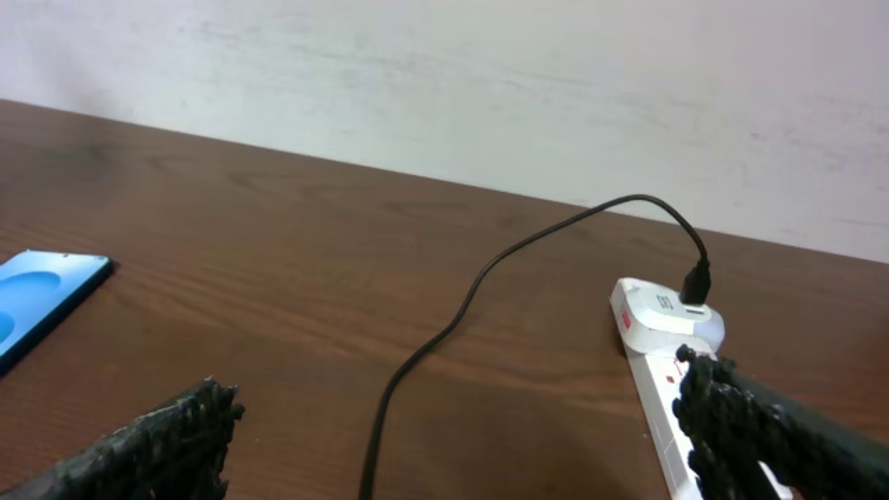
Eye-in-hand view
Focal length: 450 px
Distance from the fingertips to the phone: 38.9 centimetres.
